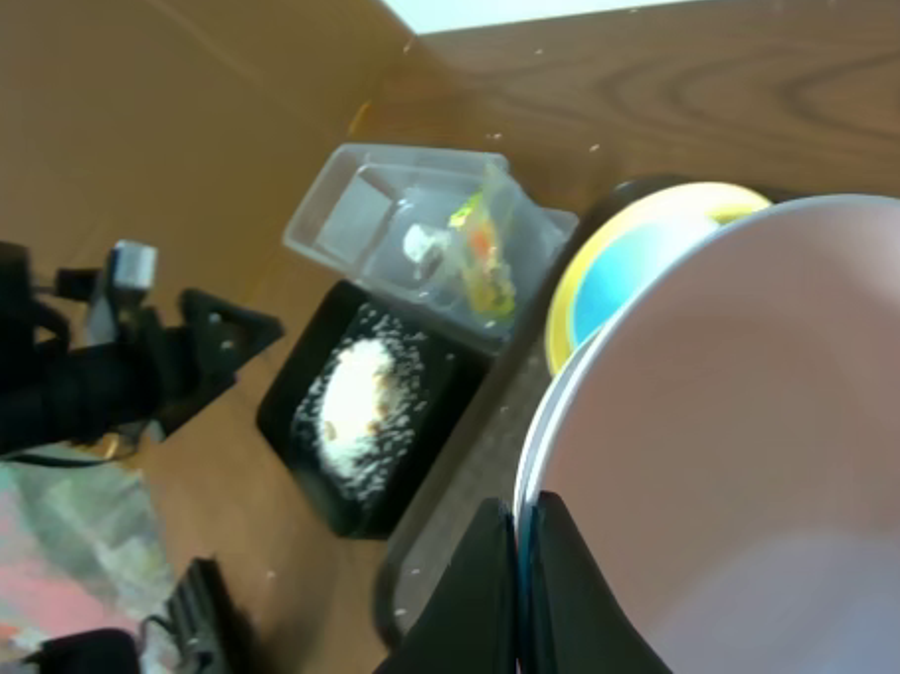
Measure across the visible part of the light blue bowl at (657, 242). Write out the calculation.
True size ≈ 10.9 cm
Opposite edges: (569, 315), (686, 218)
Size in the image = √((686 - 569)² + (315 - 218)²) = 152 px
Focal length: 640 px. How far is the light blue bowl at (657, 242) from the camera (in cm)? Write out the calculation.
Distance from the camera = focal length × true size / size in the image = 640 × 10.9 / 152 = 45.9 cm
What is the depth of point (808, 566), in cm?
13.6
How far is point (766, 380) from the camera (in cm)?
13.3
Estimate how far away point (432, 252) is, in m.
0.629
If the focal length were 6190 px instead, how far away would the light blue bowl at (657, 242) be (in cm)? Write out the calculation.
Distance from the camera = focal length × true size / size in the image = 6190 × 10.9 / 152 = 443.9 cm
